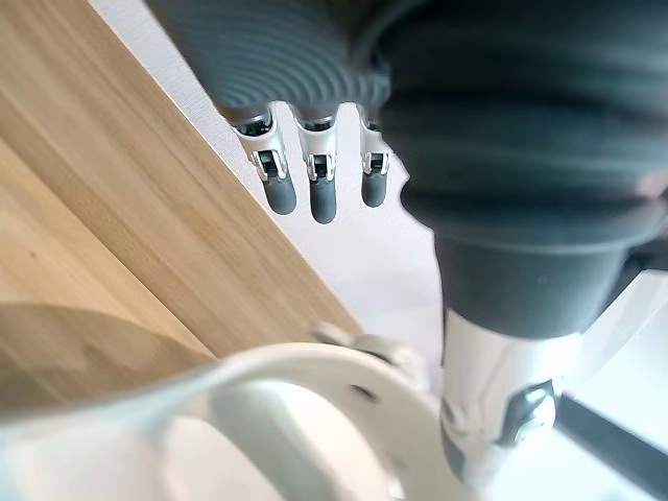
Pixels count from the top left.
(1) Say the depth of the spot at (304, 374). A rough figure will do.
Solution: The distance from the camera to the spot at (304, 374) comes out to 14 centimeters.
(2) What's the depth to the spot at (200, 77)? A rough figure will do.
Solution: In camera coordinates, the spot at (200, 77) has a depth of 7 centimeters.
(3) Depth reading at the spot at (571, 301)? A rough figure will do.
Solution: The estimated depth of the spot at (571, 301) from the camera is 7 centimeters.
